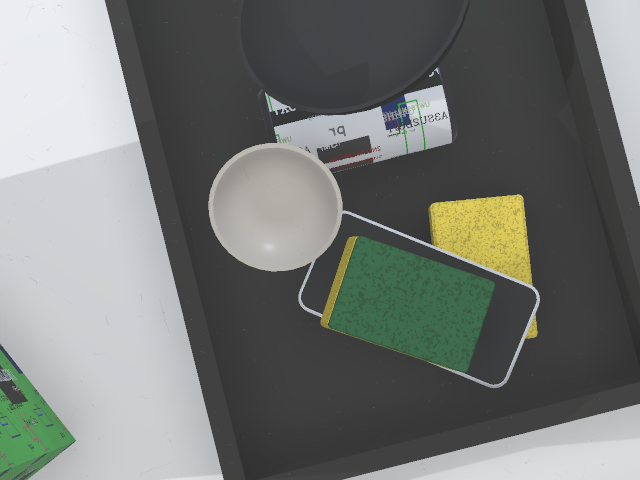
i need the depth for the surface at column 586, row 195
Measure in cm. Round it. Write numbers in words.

one hundred fourteen centimetres

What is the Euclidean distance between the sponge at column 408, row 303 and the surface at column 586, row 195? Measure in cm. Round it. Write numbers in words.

seventeen centimetres

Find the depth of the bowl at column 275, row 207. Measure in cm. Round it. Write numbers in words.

one hundred nine centimetres

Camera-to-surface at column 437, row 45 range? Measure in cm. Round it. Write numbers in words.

one hundred six centimetres

